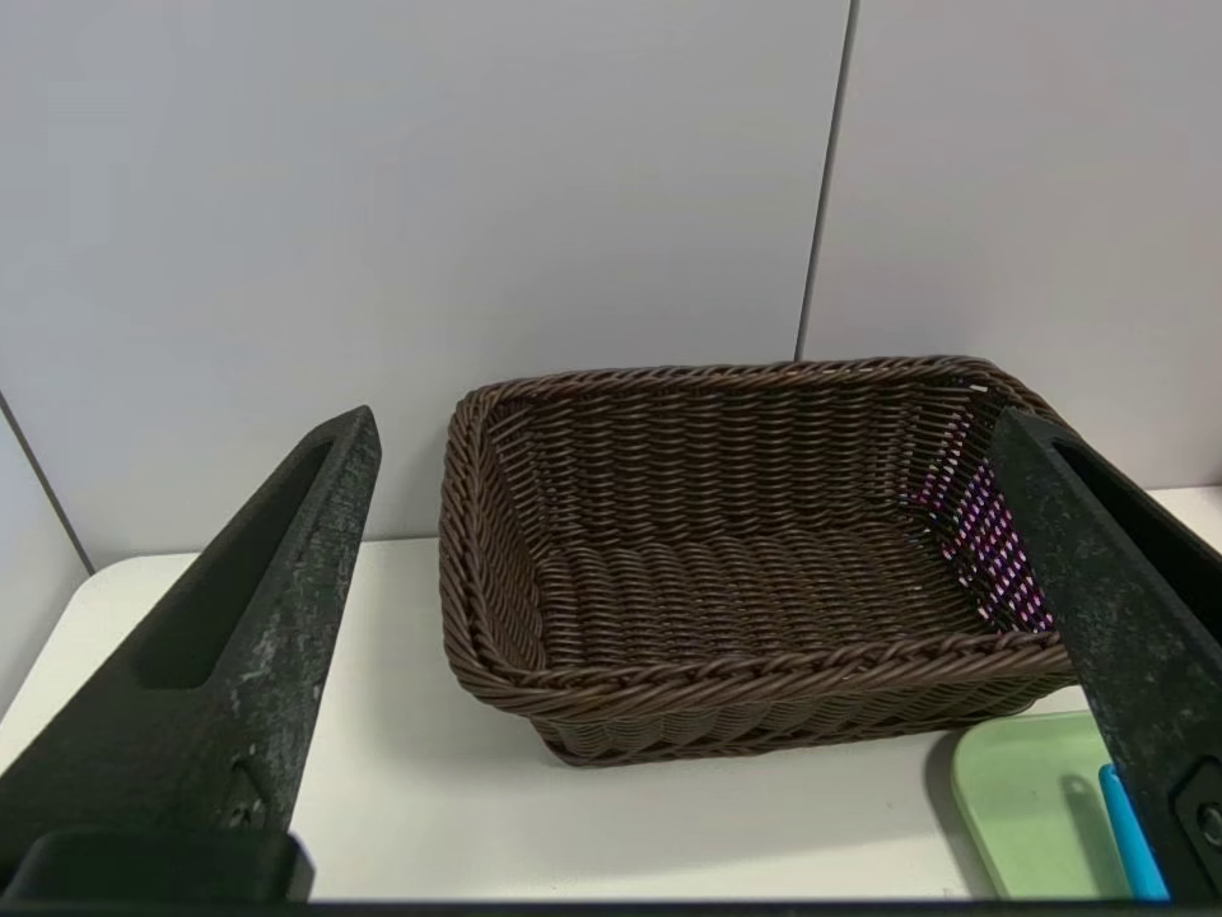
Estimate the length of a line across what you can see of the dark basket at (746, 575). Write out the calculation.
Real span: about 18.9 cm
Edge pixels: (743, 368), (763, 752)
Span in the image = sqrt((763 - 743)^2 + (752 - 368)^2) = 385 px
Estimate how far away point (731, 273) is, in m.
0.413
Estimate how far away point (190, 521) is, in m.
0.473
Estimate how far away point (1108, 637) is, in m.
0.090
